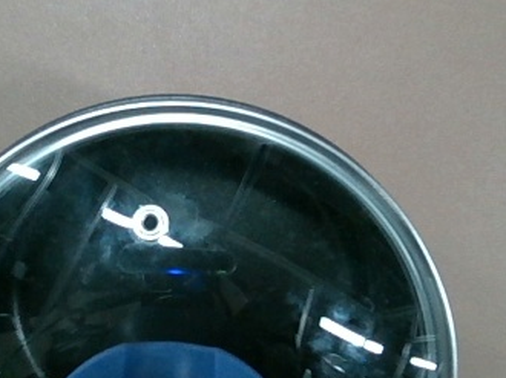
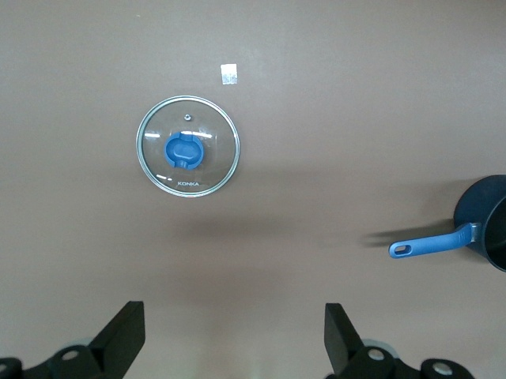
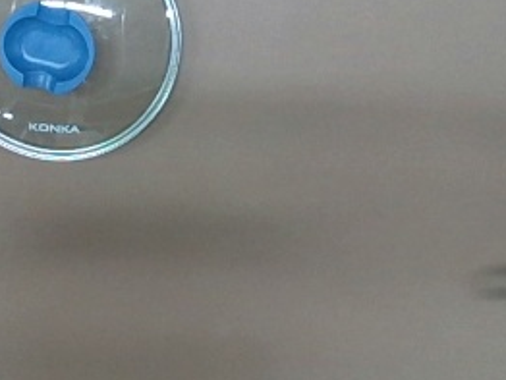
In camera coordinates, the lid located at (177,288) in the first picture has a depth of 168 millimeters.
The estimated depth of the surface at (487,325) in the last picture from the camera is 617 millimeters.
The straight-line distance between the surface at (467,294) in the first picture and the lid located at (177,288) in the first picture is 162 millimeters.
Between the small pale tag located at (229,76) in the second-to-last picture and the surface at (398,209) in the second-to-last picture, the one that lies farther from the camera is the surface at (398,209) in the second-to-last picture.
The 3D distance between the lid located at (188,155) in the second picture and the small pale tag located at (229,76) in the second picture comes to 148 millimeters.
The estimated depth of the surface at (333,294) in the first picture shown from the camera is 178 millimeters.
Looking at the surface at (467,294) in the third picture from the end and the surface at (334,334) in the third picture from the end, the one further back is the surface at (467,294) in the third picture from the end.
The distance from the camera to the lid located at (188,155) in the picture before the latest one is 475 millimeters.
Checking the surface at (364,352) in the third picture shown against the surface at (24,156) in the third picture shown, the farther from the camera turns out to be the surface at (364,352) in the third picture shown.
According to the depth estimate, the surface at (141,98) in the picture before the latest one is 496 millimeters from the camera.
